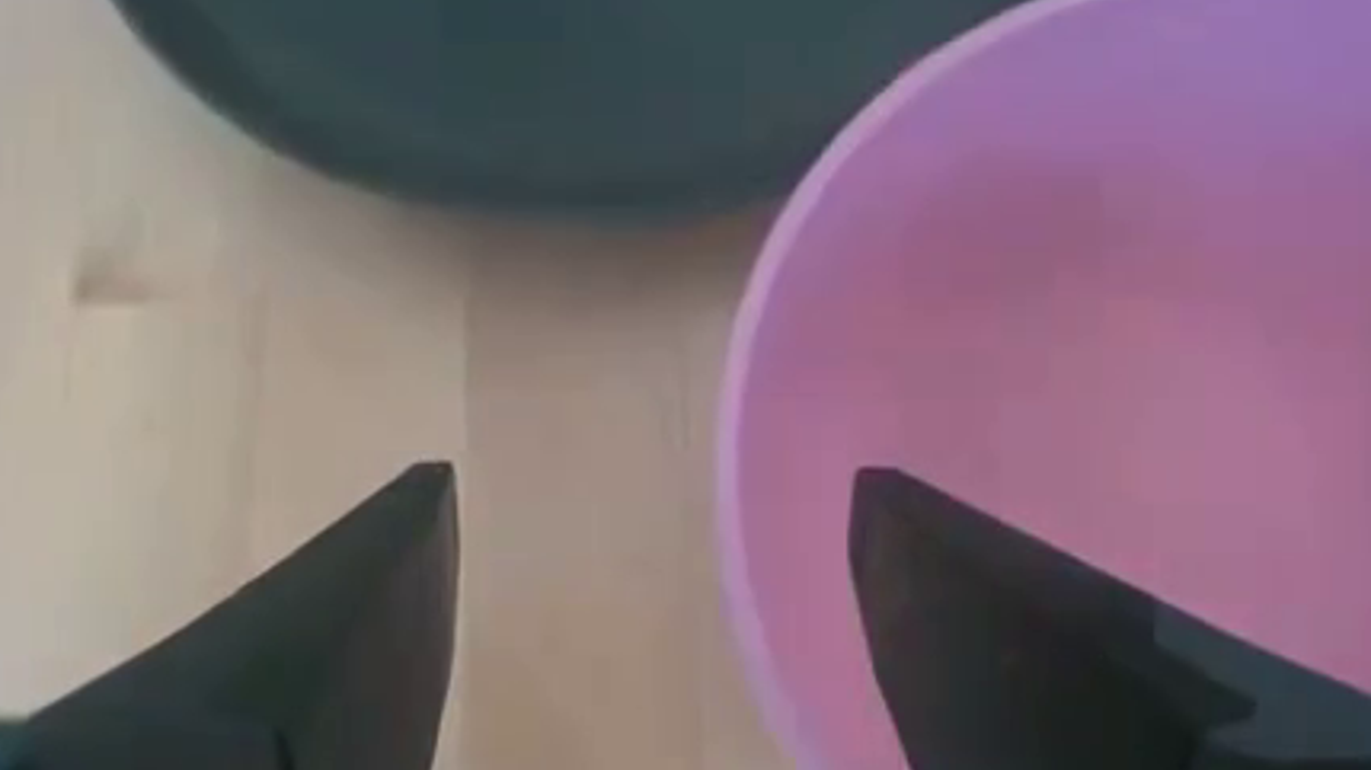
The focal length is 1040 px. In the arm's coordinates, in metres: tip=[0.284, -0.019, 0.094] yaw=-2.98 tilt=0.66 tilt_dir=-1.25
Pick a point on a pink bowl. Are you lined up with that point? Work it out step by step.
Pink bowl: pixel (1155, 295)
Going straight down, the gripper lands at: (656, 603)
Offset right in the picture ≈ 0.100 m
Offset up in the picture ≈ 0.058 m
Picture right, in the arm's axes = (cos(yaw), sin(yaw)) = (cos(-2.98), sin(-2.98)) = (-0.987, -0.161)
Picture up, in the arm's axes = (-sin(yaw), cos(yaw)) = (0.161, -0.987)
Move = offset right × picture right + offset up × picture up = 0.100 × (-0.987, -0.161) + 0.058 × (0.161, -0.987) = (-0.089, -0.073) m
New position = tip + move = (0.284, -0.019) + (-0.089, -0.073) = (0.195, -0.092) m
Length of the move = √((-0.089)² + (-0.073)²) = 0.115 m
Lined up (within 0.02 m)? 0.115 ≥ 0.02, so no
